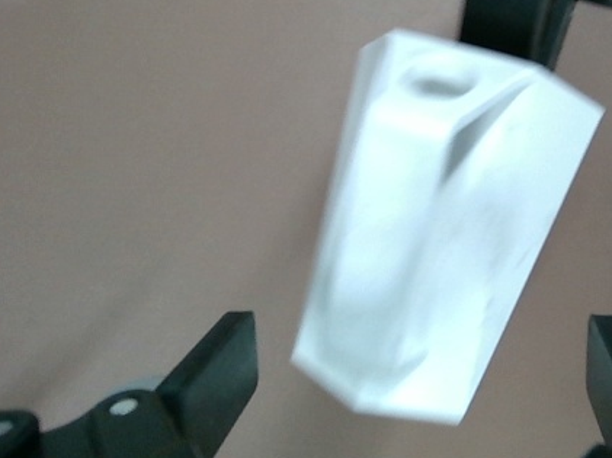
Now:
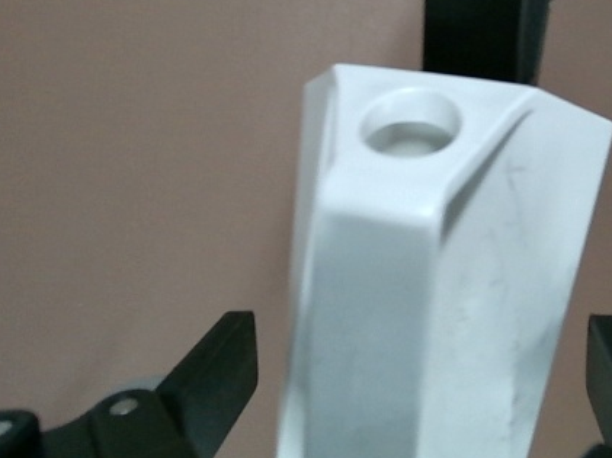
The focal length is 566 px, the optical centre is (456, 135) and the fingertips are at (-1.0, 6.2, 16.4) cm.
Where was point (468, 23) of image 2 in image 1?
[496, 18]
